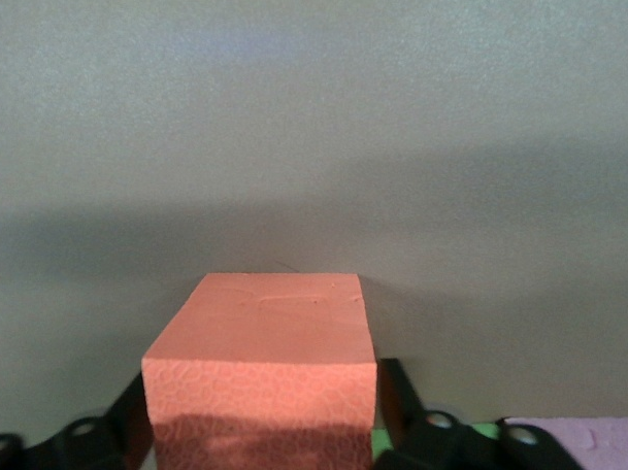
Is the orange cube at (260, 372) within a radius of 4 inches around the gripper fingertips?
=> yep
